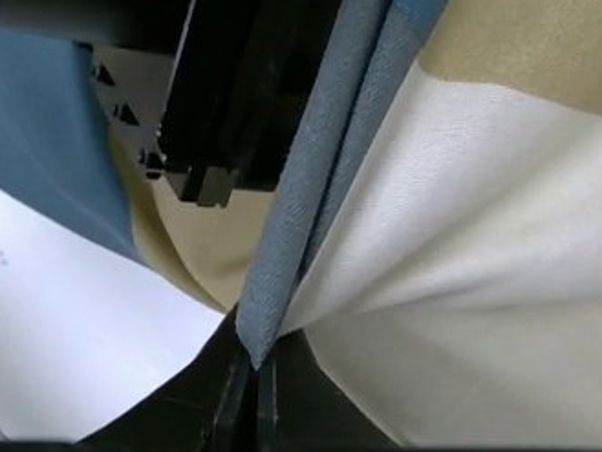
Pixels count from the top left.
I'm checking: point (x=138, y=350) further than 50 cm from the camera?
no
does the pillowcase located at (x=332, y=156) sit further than 6 cm away from the lens
yes
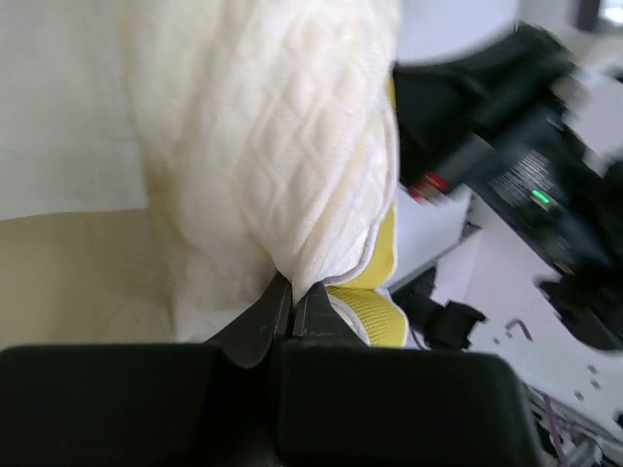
I'm checking: the pillow located at (x=282, y=146) further than 20 cm from the camera?
no
does point (x=539, y=213) sit further than 50 cm away from the lens
no
